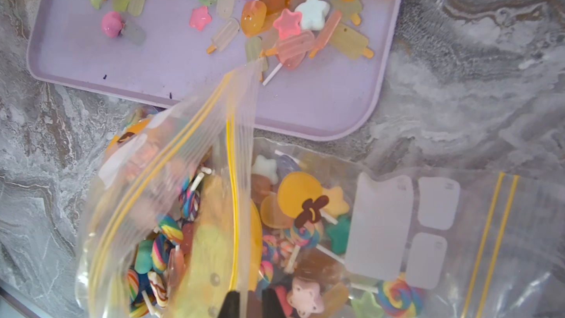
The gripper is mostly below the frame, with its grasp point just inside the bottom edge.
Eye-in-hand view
Aiming the end effector at the lilac tray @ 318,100 requires, in the camera image, a move up.
The fingertips would draw level with the ziploc bag @ 404,261 after a forward move of four centimetres.
The lateral offset of the lilac tray from the gripper fingertips is five centimetres right.
The lilac tray appears at a camera distance of nineteen centimetres.
With respect to the fingers, the ziploc bag @ 404,261 is located on the right.
